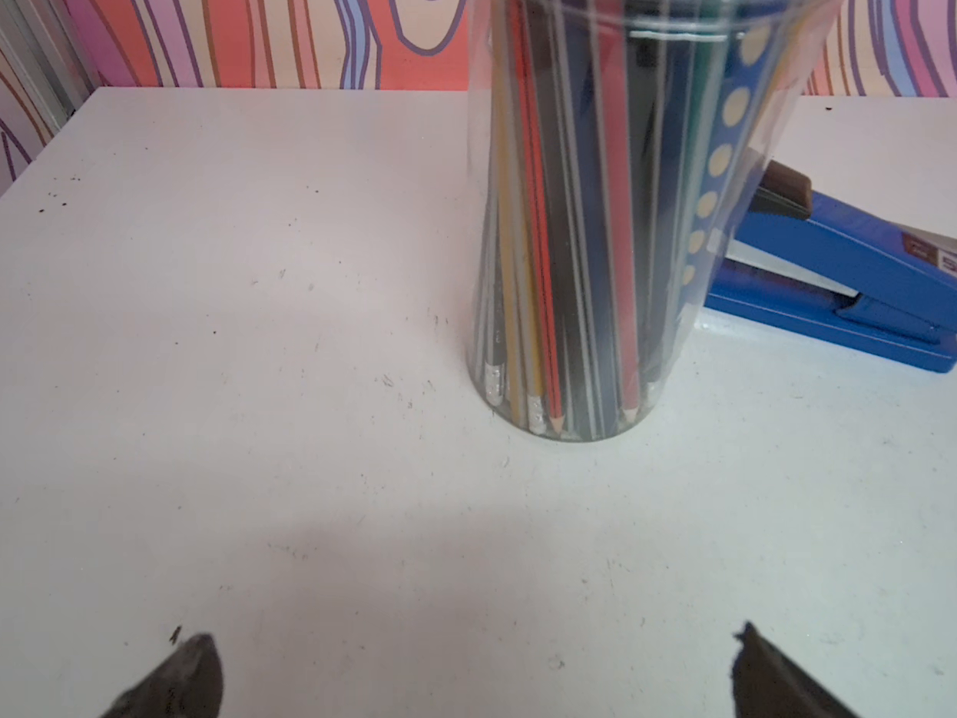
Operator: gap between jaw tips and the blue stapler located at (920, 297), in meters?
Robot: About 0.231 meters
